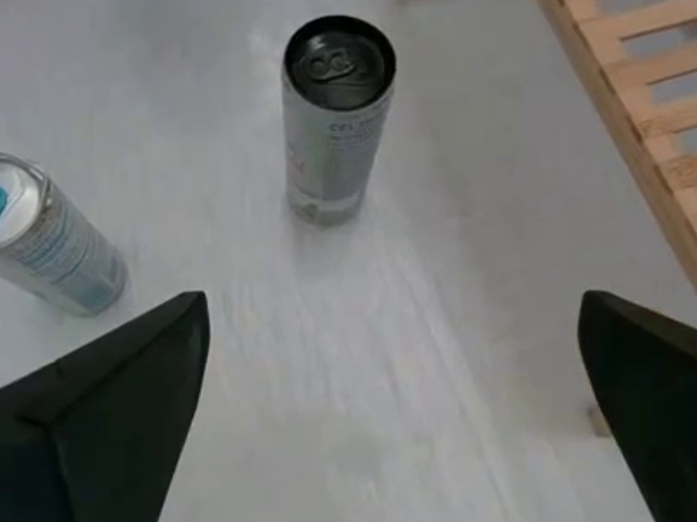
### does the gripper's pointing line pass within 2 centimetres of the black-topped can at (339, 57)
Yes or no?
No.

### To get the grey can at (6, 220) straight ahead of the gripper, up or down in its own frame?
Go down.

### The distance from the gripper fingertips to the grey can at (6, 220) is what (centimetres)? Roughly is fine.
~22 centimetres.

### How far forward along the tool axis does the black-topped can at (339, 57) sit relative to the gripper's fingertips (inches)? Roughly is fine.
~8 inches.

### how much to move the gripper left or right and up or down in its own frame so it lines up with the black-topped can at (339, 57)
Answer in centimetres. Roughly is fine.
1 centimetre to the left / 4 centimetres up.

